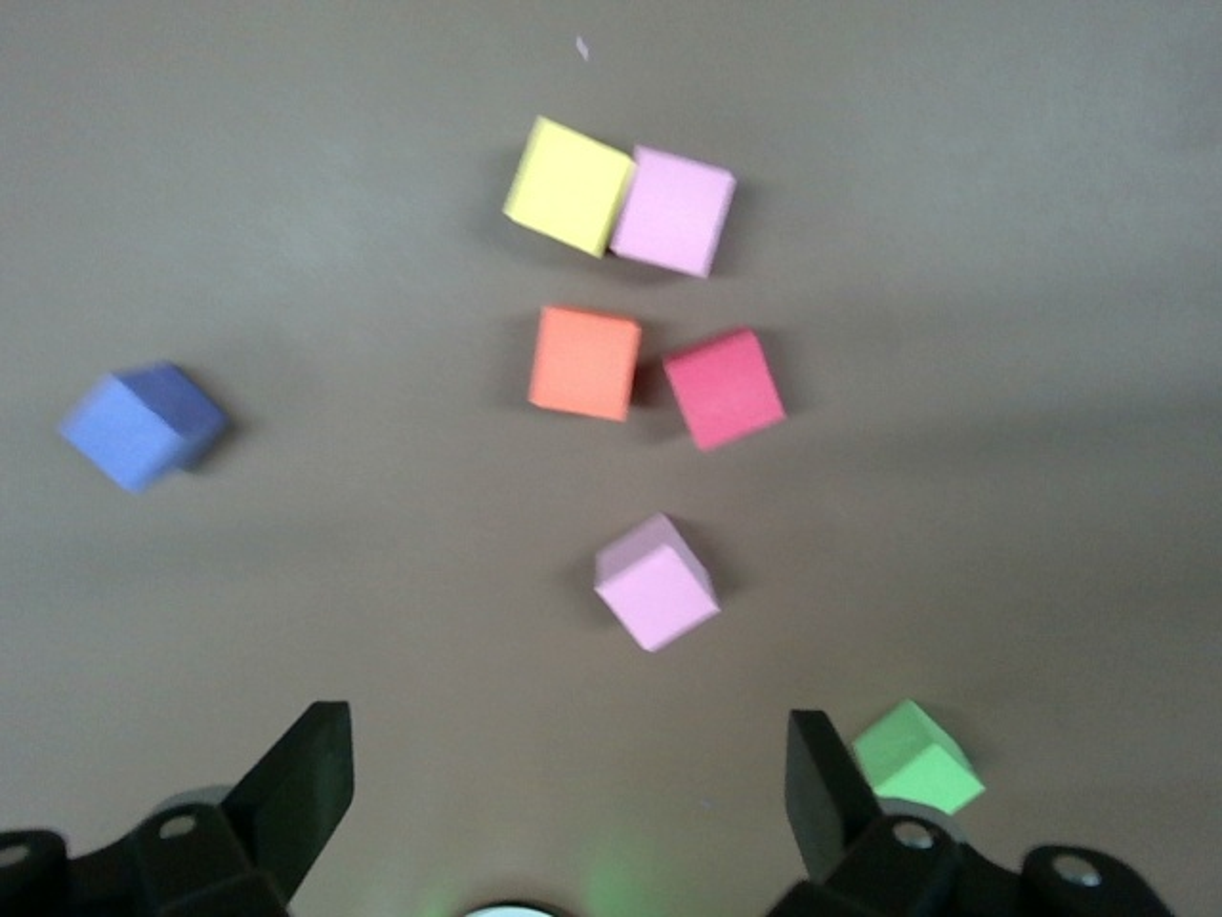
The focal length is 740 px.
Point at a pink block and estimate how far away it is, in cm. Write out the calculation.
Position in the image: (652, 577)
Edge pixels: (622, 538), (685, 632)
Size in pixels = sqrt((685 - 622)**2 + (632 - 538)**2) = 113 px
Real size ~ 8.2 cm
Distance from the camera = focal length * real size / size in pixels = 740 * 8.2 / 113 = 53.7 cm
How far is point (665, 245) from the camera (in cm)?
45.4
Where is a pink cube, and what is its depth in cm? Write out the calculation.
Position in the image: (718, 377)
Edge pixels: (706, 340), (744, 436)
Size in pixels = sqrt((744 - 706)**2 + (436 - 340)**2) = 103 px
Real size ~ 6.7 cm
Distance from the camera = focal length * real size / size in pixels = 740 * 6.7 / 103 = 48.1 cm
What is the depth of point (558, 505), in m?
0.562
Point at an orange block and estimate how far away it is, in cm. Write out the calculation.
Position in the image: (583, 348)
Edge pixels: (576, 411), (593, 314)
Size in pixels = sqrt((593 - 576)**2 + (411 - 314)**2) = 98 px
Real size ~ 6.3 cm
Distance from the camera = focal length * real size / size in pixels = 740 * 6.3 / 98 = 47.6 cm
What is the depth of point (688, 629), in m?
0.588
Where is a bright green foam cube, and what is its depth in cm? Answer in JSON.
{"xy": [909, 759], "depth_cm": 54.6}
